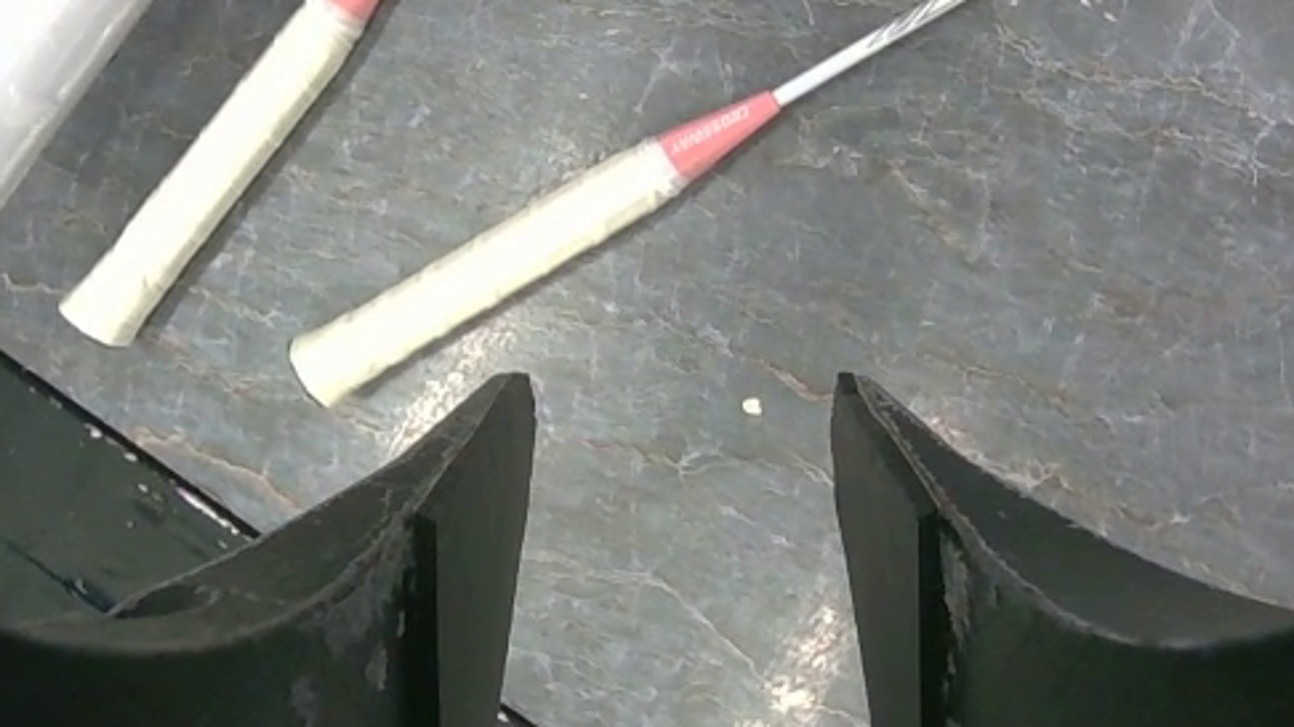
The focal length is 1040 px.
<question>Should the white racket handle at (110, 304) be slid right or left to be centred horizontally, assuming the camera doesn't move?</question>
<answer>Right</answer>
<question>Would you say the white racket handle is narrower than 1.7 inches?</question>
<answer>Yes</answer>
